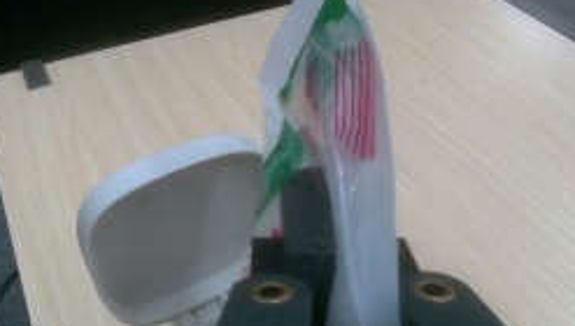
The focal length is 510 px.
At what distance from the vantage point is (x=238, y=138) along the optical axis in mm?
173

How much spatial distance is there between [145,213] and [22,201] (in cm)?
25.5

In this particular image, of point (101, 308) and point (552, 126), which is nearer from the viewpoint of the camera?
point (101, 308)

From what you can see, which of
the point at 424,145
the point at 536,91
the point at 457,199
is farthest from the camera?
the point at 536,91

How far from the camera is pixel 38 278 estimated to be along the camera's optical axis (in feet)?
1.063

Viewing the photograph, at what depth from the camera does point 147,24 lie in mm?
1131

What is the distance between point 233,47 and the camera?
523mm

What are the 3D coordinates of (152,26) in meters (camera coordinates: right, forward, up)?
(-0.305, 1.138, 0.307)

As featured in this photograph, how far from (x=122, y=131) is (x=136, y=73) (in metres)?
0.082

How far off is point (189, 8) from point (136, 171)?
106.4 centimetres

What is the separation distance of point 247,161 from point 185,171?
0.025m

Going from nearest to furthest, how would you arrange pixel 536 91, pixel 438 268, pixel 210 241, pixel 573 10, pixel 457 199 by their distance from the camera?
pixel 210 241 → pixel 438 268 → pixel 457 199 → pixel 536 91 → pixel 573 10

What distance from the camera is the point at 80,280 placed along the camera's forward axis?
1.067 ft

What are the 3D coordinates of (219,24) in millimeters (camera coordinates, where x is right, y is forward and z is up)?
(-74, 553, 151)

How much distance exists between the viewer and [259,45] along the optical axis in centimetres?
52.8

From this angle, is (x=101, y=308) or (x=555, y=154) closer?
(x=101, y=308)

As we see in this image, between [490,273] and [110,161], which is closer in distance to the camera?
[490,273]

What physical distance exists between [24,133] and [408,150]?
0.322 meters

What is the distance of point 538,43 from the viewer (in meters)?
0.569

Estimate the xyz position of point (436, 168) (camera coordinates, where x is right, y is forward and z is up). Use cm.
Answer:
(12.2, 41.8, -0.5)

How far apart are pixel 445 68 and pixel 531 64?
0.098m

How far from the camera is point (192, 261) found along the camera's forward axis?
19.3cm

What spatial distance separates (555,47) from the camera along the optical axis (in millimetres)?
564
